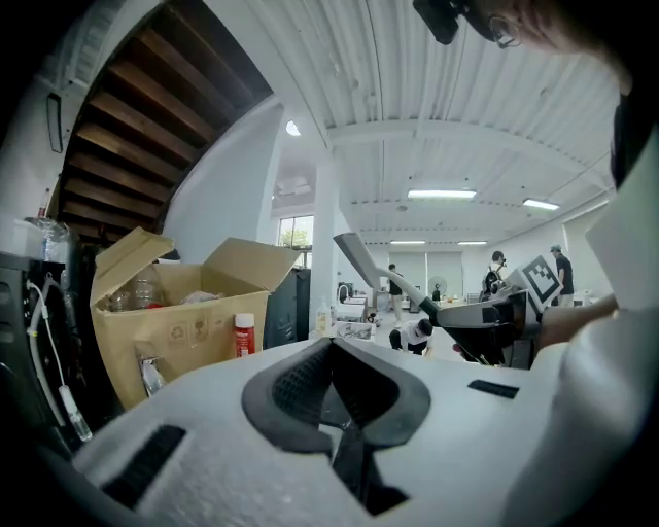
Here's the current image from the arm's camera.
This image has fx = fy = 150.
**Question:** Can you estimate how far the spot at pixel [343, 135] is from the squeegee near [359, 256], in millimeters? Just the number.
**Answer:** 1892

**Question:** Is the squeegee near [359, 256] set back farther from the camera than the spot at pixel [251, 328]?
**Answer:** no

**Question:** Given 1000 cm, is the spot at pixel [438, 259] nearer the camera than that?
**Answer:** yes

